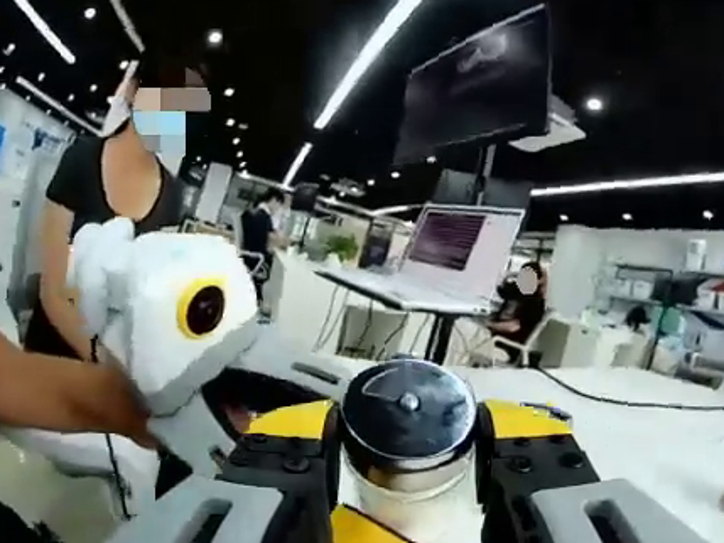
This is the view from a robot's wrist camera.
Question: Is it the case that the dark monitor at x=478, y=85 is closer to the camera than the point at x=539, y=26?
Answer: no

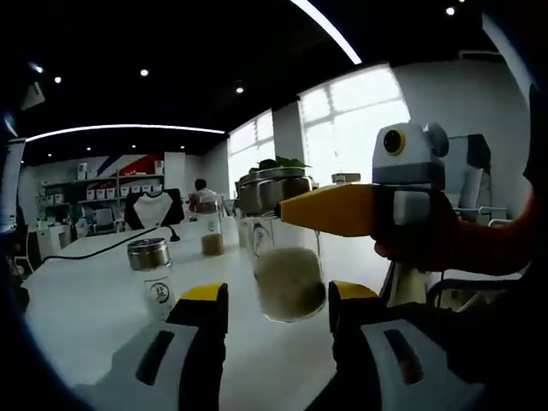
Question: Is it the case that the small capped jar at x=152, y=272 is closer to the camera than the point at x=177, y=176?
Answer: yes

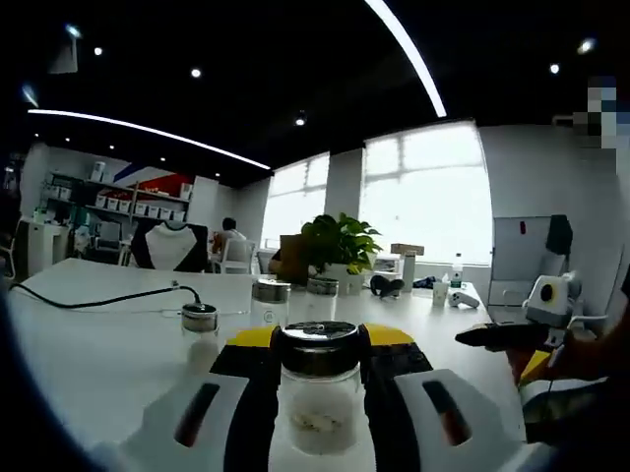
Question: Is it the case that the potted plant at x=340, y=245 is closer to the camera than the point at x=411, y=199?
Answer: yes

